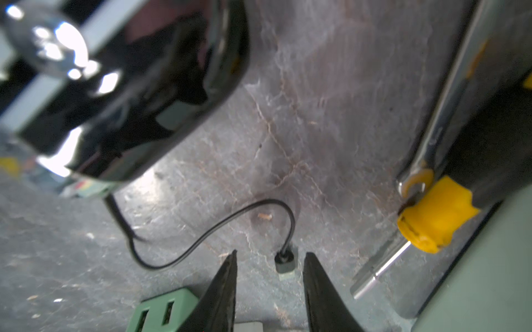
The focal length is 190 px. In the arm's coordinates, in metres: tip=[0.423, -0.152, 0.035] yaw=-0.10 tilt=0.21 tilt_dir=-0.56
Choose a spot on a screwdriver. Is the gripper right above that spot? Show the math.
Screwdriver: pixel (434, 215)
Spot straight below the gripper: (261, 229)
Offset right in the picture ≈ 0.096 m
Offset up in the picture ≈ 0.013 m
Picture right, in the arm's axes = (cos(yaw), sin(yaw)) = (cos(-0.10), sin(-0.10)) = (0.995, -0.100)
Picture up, in the arm's axes = (-sin(yaw), cos(yaw)) = (0.100, 0.995)
Move = offset right · picture right + offset up · picture up = 0.096 · (0.995, -0.100) + 0.013 · (0.100, 0.995) = (0.097, 0.003) m
Target = tip + move = (0.423, -0.152) + (0.097, 0.003) = (0.520, -0.149) m
Distance to move = √(0.097² + 0.003²) = 0.097 m
Lined up (within 0.02 m)? 0.097 ≥ 0.02, so no
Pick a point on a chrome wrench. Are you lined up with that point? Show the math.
Chrome wrench: pixel (431, 137)
Spot straight below the gripper: (261, 229)
Offset right in the picture ≈ 0.087 m
Offset up in the picture ≈ 0.052 m
Picture right, in the arm's axes = (cos(yaw), sin(yaw)) = (cos(-0.10), sin(-0.10)) = (0.995, -0.100)
Picture up, in the arm's axes = (-sin(yaw), cos(yaw)) = (0.100, 0.995)
Move = offset right · picture right + offset up · picture up = 0.087 · (0.995, -0.100) + 0.052 · (0.100, 0.995) = (0.092, 0.043) m
Target = tip + move = (0.423, -0.152) + (0.092, 0.043) = (0.515, -0.109) m
Distance to move = √(0.092² + 0.043²) = 0.102 m
Lined up (within 0.02 m)? 0.102 ≥ 0.02, so no
